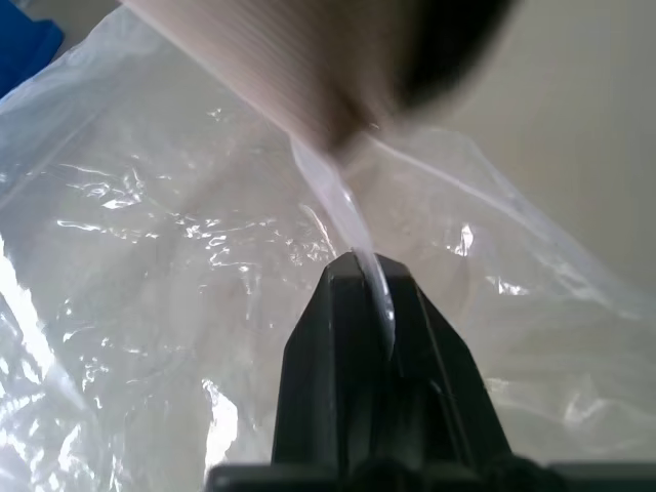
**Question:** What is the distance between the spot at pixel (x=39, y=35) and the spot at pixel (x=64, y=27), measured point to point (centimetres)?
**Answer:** 2.2 centimetres or so.

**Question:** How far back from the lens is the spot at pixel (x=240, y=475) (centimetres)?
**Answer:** About 4.7 centimetres from the camera.

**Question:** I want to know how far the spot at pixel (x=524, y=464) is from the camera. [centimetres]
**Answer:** Its depth is about 5.1 centimetres.

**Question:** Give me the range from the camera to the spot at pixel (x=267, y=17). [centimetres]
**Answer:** 7.4 centimetres.

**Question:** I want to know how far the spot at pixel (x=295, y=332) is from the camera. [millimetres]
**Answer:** The depth is 75 millimetres.

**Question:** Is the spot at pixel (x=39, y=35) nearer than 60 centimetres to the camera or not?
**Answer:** Yes.

